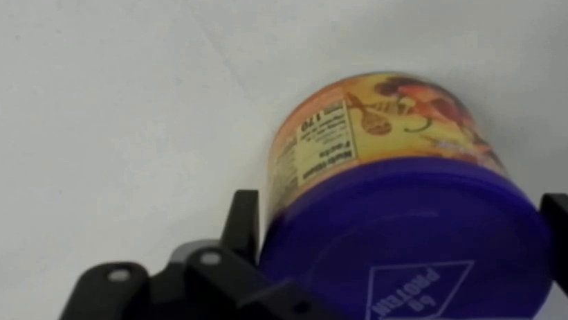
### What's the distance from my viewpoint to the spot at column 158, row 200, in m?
0.212 m

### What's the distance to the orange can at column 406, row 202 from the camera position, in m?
0.133 m

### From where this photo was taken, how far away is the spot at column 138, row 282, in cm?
10.5 cm

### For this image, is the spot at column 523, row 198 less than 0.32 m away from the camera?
Yes

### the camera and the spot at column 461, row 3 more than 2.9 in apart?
Yes

